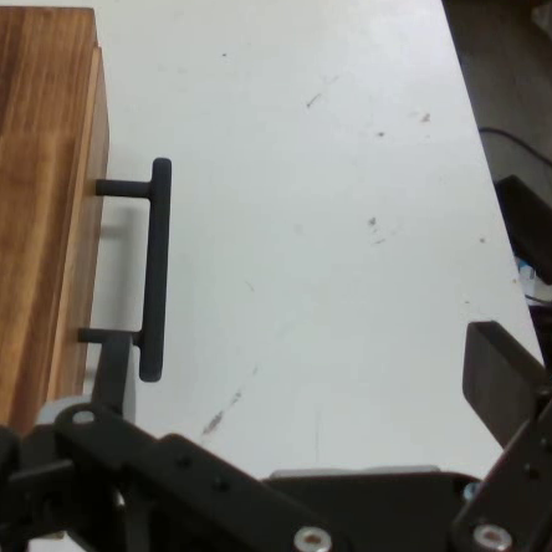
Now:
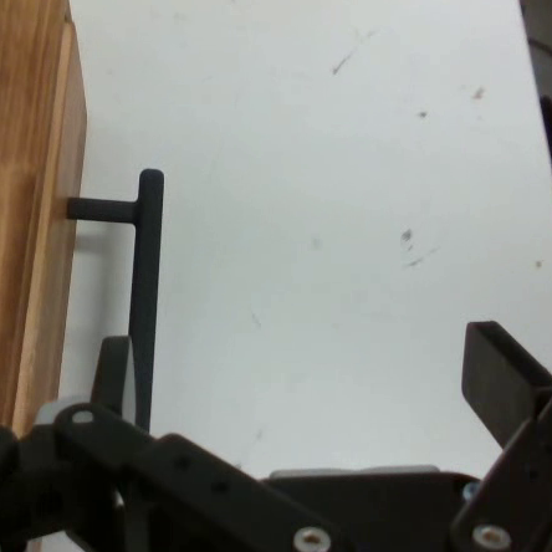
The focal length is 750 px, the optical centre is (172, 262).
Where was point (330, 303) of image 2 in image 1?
[311, 271]
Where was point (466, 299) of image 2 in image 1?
[424, 265]
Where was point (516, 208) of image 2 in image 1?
[461, 199]
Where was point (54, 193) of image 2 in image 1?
[87, 162]
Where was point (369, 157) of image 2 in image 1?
[339, 165]
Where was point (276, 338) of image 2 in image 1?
[268, 298]
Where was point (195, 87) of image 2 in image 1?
[195, 118]
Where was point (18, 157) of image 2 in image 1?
[62, 127]
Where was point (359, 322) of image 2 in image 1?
[336, 284]
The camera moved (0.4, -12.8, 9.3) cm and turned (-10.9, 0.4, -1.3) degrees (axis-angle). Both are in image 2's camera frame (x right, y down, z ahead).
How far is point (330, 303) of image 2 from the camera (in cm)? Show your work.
Same point in image 1: (311, 271)
Lens distortion: small
With the camera's turn undone = (311, 271) rotated by (10.9, -0.4, 1.3) degrees = (309, 130)
Shift in y = 130 - 303 = -173 px
Pixels from centre = 130 - 262 = -132 px
Depth = (focal length · move down - pixels from centre · move ahead) / shift = (750 · (-12.8) - (-132) · 9.3) / (-173) = (-9600 - (-1227.6)) / (-173) = -8372.4 / (-173) = 48.4 cm
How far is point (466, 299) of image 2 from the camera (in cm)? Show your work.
Same point in image 1: (424, 265)
Lens distortion: small
With the camera's turn undone = (424, 265) rotated by (10.9, -0.4, 1.3) degrees = (424, 127)
Shift in y = 127 - 299 = -172 px
Pixels from centre = 127 - 262 = -135 px
Depth = (focal length · move down - pixels from centre · move ahead) / shift = (750 · (-12.8) - (-135) · 9.3) / (-172) = (-9600 - (-1255.5)) / (-172) = -8344.5 / (-172) = 48.5 cm
